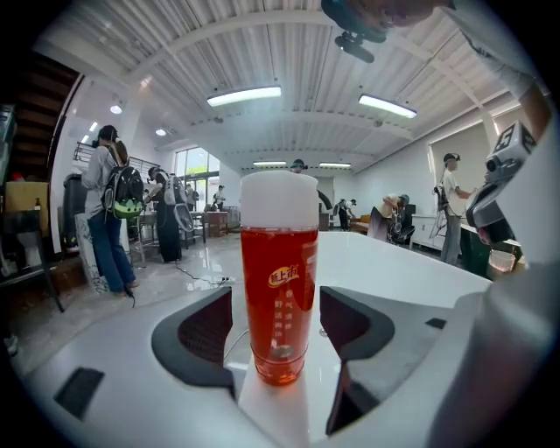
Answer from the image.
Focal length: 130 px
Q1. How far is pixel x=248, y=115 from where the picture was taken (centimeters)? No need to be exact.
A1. 246

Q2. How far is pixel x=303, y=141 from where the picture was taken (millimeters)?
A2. 3717

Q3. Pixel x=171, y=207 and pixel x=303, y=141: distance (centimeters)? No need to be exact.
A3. 392

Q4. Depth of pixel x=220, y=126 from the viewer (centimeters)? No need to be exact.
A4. 277

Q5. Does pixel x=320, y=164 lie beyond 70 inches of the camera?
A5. Yes.

